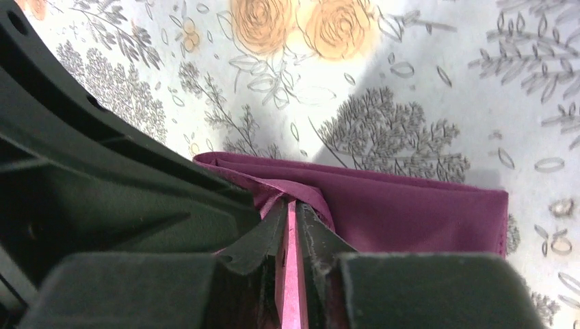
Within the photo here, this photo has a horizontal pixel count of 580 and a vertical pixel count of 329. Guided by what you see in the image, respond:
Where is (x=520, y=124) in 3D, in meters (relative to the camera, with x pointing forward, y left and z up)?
(0.100, -0.078, 0.015)

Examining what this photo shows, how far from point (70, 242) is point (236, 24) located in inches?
4.74

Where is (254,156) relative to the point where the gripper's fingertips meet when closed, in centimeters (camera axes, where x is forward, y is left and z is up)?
(1.5, 2.1, 2.5)

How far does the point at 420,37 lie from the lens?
0.109 meters

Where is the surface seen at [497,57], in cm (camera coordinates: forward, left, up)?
(9.9, -6.9, 3.7)

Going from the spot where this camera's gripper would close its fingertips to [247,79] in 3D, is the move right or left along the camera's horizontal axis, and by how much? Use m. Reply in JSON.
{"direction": "left", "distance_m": 0.023}

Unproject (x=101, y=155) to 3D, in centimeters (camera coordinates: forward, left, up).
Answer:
(9.2, 6.0, 0.4)

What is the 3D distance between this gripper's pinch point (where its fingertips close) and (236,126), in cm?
5.4

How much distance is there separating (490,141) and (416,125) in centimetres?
2.6

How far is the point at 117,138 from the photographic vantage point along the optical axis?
0.112 metres

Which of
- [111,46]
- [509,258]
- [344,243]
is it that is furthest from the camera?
[111,46]

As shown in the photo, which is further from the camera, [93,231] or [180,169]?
[180,169]

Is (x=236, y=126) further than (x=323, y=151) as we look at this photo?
Yes

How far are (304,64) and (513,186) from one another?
97 millimetres

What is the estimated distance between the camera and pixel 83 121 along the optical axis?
0.345 feet

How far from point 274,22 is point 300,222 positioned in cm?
9.3

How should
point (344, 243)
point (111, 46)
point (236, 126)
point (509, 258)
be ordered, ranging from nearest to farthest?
point (344, 243)
point (509, 258)
point (236, 126)
point (111, 46)

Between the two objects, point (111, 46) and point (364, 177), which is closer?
point (364, 177)

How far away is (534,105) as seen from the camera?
0.097m

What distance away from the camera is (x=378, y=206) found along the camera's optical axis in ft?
0.418

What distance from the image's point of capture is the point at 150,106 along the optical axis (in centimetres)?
20.3

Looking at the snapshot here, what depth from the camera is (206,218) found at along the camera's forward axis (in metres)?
0.117

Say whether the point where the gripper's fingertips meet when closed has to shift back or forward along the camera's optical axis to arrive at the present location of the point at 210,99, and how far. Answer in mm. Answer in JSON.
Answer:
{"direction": "forward", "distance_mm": 23}

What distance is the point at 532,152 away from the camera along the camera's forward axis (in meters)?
0.100

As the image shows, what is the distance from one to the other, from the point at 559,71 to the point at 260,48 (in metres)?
0.117

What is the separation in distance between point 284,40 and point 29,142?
10.4 centimetres

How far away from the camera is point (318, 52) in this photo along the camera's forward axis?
131 millimetres
